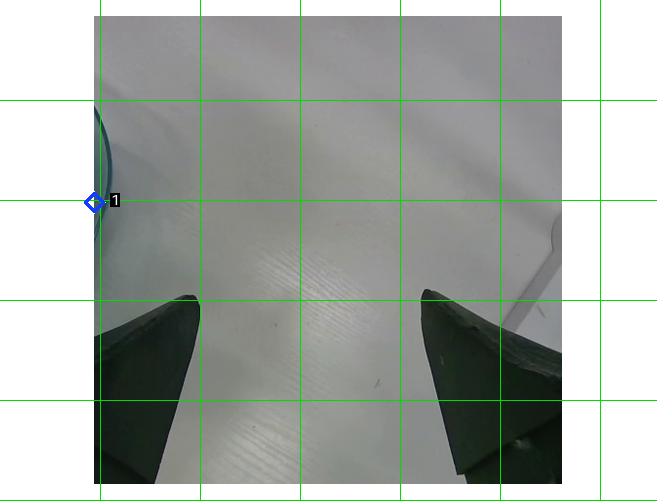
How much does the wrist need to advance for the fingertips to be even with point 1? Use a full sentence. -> Only counting the approach direction, point 1 is forward of the fingertip plane by 2.3 inches.
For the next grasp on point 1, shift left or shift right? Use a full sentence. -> To center on point 1, the arm must translate left.
